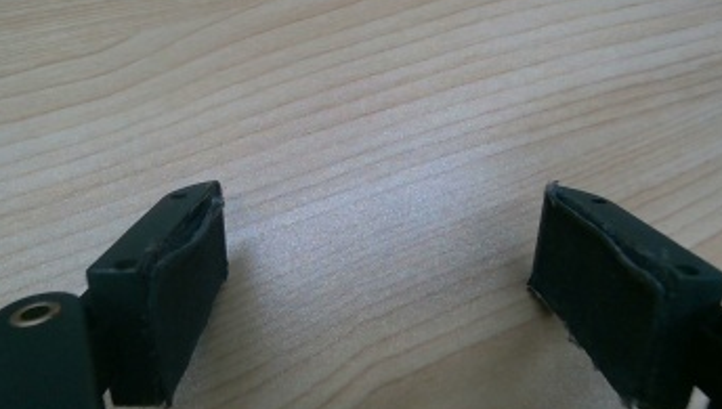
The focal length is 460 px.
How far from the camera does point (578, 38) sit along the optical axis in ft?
0.495

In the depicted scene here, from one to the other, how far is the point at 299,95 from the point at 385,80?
0.087ft

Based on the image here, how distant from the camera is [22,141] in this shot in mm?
120

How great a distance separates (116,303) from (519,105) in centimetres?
11.9

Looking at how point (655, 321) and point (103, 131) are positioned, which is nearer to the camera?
point (655, 321)

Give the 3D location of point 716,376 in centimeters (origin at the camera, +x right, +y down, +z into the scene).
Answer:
(4.8, 2.3, 6.5)

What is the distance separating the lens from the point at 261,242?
114mm

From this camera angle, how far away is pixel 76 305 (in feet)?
0.203

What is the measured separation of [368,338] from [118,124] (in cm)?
9.0

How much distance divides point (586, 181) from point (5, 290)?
151 millimetres

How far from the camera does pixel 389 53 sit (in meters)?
0.142

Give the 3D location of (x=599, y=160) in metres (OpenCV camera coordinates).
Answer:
(0.067, -0.013, 0.132)

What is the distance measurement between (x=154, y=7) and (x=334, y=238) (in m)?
0.100

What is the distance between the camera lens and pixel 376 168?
0.125m

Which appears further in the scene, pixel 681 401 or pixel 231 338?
pixel 231 338

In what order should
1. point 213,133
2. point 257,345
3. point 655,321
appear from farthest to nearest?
1. point 213,133
2. point 257,345
3. point 655,321

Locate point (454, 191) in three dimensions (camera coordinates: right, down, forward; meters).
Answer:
(0.025, -0.003, 0.124)

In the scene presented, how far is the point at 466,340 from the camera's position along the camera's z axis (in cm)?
10.8

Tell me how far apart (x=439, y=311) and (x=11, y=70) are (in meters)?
0.142

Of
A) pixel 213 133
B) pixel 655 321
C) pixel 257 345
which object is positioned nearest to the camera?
pixel 655 321

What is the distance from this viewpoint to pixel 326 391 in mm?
101

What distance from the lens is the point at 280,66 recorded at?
0.450 ft

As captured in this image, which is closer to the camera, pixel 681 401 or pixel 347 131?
pixel 681 401
